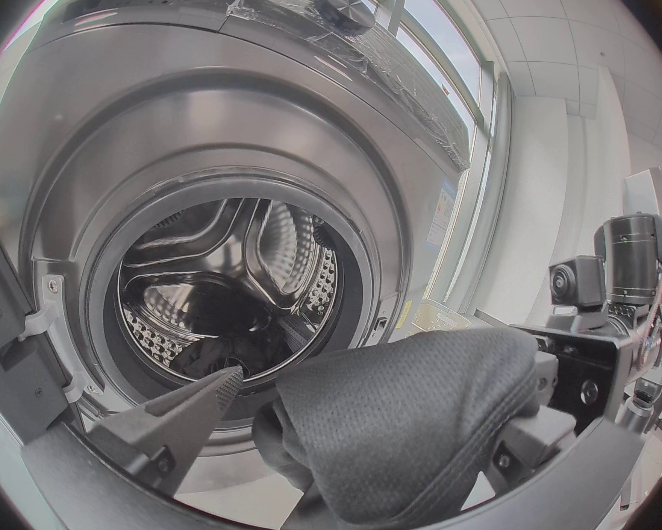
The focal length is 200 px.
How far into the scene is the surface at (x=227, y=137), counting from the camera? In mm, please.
114 mm.
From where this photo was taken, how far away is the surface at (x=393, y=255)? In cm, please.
25.5 cm.
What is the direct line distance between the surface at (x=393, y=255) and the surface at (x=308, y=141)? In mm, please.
175 mm.
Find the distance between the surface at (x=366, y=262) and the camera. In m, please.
0.226 m.
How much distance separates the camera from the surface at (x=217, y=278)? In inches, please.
16.1 in.
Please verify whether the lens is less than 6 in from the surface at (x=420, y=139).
No.
